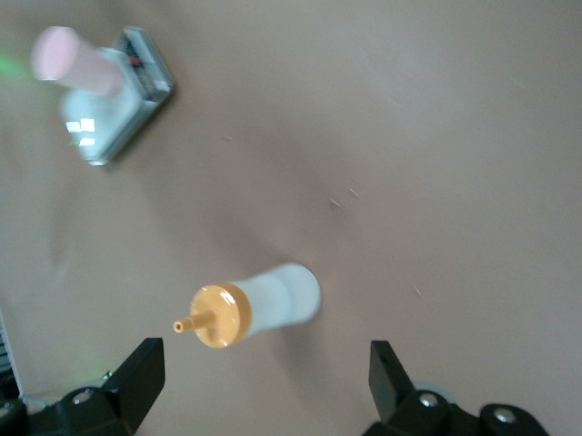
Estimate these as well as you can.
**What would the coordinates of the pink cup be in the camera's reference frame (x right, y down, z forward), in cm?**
(-31.9, -22.4, 48.5)

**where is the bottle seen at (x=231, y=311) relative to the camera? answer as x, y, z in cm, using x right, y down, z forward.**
(-4.8, 7.2, 27.5)

